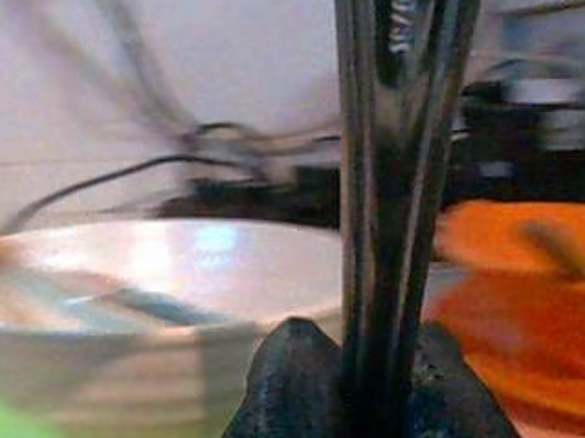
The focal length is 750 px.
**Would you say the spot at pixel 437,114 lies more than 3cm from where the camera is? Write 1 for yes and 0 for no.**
1

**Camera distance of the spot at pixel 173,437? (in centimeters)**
21.7

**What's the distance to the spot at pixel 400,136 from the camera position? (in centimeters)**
7.1

